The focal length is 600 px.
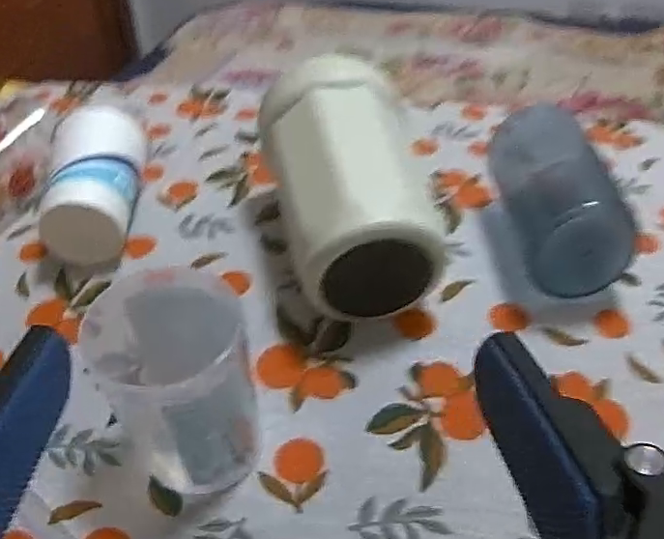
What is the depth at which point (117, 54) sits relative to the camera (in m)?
1.363

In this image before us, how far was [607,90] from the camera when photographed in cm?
105.8

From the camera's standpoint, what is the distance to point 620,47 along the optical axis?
1.195 meters

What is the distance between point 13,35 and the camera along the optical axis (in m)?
0.985

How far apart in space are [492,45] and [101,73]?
930 mm

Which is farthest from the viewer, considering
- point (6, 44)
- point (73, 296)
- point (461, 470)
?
point (6, 44)

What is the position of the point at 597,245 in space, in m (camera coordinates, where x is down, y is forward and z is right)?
(-0.008, 0.276, 0.133)

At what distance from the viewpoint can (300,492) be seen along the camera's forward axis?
23.2 cm

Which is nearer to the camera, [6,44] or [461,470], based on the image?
[461,470]

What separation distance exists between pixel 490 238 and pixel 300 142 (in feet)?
0.423

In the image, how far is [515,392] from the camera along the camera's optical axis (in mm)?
96

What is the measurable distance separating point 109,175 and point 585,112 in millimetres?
925

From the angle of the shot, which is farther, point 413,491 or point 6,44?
point 6,44

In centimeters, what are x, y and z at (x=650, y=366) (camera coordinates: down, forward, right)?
(5.4, 26.5, 15.9)

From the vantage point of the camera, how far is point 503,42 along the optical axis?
4.054ft

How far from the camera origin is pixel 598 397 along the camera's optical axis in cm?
25.6

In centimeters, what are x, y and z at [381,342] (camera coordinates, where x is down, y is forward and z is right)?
(3.6, 29.1, 2.4)

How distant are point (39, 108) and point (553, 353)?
0.365 metres

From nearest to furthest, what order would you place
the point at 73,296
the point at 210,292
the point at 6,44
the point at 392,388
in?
the point at 210,292
the point at 392,388
the point at 73,296
the point at 6,44

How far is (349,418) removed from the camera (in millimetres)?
259

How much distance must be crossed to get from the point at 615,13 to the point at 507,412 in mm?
2338

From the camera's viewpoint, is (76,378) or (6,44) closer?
(76,378)

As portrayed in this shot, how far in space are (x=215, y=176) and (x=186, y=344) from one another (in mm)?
210
